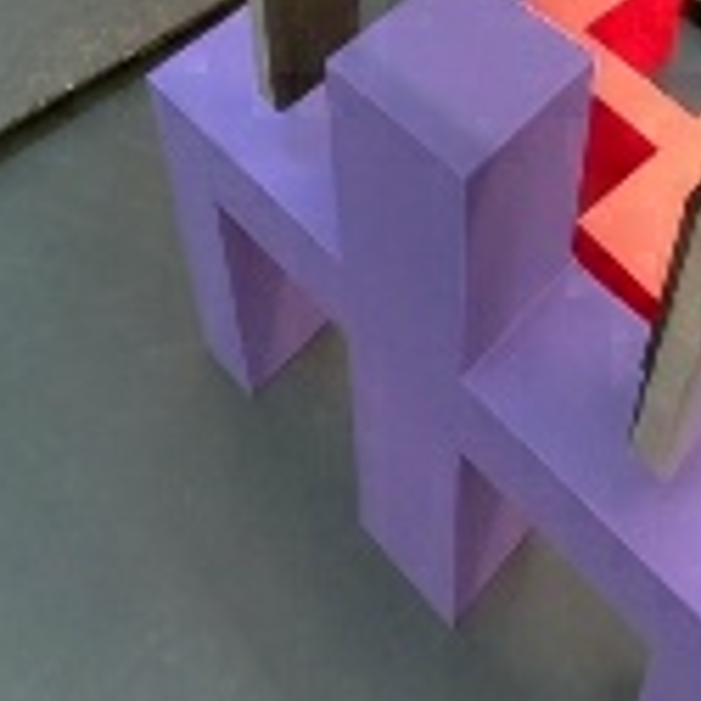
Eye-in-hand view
Does pixel (445, 283) lie beyond 22 centimeters of the camera? Write 1 for yes and 0 for no.
0
Distance from camera: which is greater, pixel (485, 367) or pixel (591, 664)?
My answer is pixel (591, 664).
How far is pixel (445, 283) located from pixel (642, 507)?
Around 4 centimeters, point to point.
I need to know if pixel (271, 8) is closer than 6 centimeters to the camera. Write 1 for yes and 0 for no.
0
Compute the depth of pixel (614, 356) in camera coordinates.
15 centimeters from the camera.
